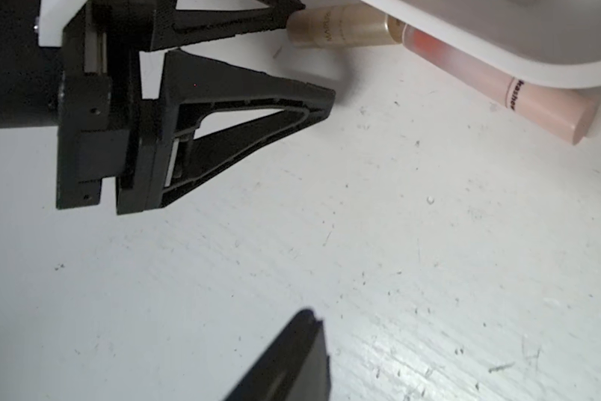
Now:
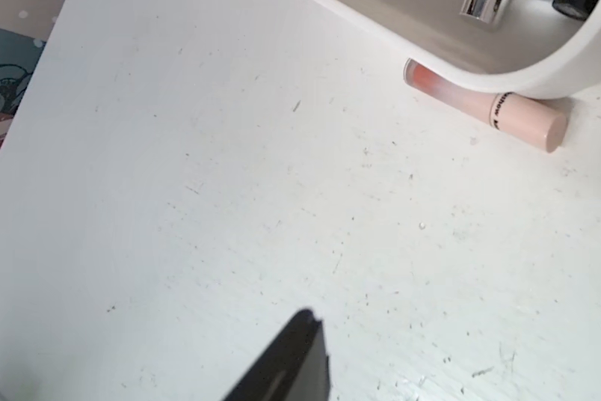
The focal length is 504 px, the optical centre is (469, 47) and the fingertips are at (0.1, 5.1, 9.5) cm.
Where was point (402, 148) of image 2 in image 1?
[407, 109]
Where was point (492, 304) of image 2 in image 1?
[514, 294]
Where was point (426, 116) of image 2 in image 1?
[436, 76]
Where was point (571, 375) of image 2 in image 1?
out of view
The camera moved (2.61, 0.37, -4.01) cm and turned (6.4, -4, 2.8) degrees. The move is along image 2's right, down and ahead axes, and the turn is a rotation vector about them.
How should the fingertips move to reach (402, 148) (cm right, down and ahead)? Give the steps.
In image 1: (407, 109)
Lens distortion: small
With the camera's turn undone = (407, 109) rotated by (-6.4, 4, -2.8) degrees = (446, 169)
Shift in x = 446 − 402 = 44 px
Pixels from centre = 446 − 469 = -23 px
Depth = (focal length × move right − pixels from centre × move ahead) ÷ shift = (504 × 2.61 − (-23) × (-4.01)) ÷ 44 = (1315.44 − 92.23) ÷ 44 = 1223.21 ÷ 44 = 27.8 cm
Right of the camera ≈ -3.7 cm
Down from the camera ≈ 5.2 cm
Offset = (right, down, depth) − fingertips = (-3.7, 5.2, 27.8) − (0.1, 5.1, 9.5) = (-3.8, 0.1, 18.3) cm
Would the fingertips close on that exact spot? no
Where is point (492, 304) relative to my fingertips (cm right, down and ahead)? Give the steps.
In image 1: (514, 294)
Lens distortion: small
With the camera's turn undone = (514, 294) rotated by (-6.4, 4, -2.8) degrees = (568, 367)
Shift in x = 568 − 492 = 76 px
Pixels from centre = 568 − 469 = 99 px
Depth = (focal length × move right − pixels from centre × move ahead) ÷ shift = (504 × 2.61 − 99 × (-4.01)) ÷ 76 = (1315.44 − (-396.99)) ÷ 76 = 1712.43 ÷ 76 = 22.5 cm
Right of the camera ≈ 1.0 cm
Down from the camera ≈ 10.8 cm
Offset = (right, down, depth) − fingertips = (1.0, 10.8, 22.5) − (0.1, 5.1, 9.5) = (0.9, 5.7, 13.0) cm
Would the fingertips close on that exact spot? no
